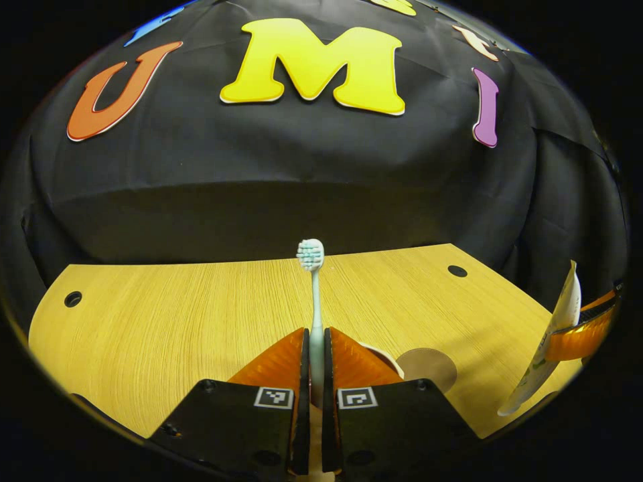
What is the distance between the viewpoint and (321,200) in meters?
0.389

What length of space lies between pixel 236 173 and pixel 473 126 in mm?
571

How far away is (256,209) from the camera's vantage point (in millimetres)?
366

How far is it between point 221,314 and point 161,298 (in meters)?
0.118

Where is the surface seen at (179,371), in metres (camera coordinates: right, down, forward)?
(-0.165, 0.169, 0.161)

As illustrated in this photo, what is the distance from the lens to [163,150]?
262 millimetres

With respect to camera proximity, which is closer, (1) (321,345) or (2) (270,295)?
(1) (321,345)

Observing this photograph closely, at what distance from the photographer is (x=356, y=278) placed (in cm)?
38.9

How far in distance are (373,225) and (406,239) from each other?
0.118 meters

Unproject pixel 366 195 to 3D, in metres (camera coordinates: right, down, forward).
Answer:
(0.089, -0.101, 0.407)

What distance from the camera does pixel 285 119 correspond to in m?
0.300

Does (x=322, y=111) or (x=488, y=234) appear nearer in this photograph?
(x=322, y=111)

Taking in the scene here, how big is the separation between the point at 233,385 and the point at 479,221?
2.434ft

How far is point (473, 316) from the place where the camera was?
0.948ft

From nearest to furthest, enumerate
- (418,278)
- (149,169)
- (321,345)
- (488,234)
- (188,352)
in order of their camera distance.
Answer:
(321,345), (188,352), (149,169), (418,278), (488,234)

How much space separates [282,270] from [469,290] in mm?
389

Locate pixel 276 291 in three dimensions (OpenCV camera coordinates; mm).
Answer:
(-73, 93, 335)

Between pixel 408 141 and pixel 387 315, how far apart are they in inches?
14.63

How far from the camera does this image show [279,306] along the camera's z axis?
0.301m

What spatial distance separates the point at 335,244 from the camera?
44.9cm

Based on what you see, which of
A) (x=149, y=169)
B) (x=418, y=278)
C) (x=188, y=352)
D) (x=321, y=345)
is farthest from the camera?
(x=418, y=278)

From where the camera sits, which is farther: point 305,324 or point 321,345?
point 305,324

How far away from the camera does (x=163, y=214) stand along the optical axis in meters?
0.314
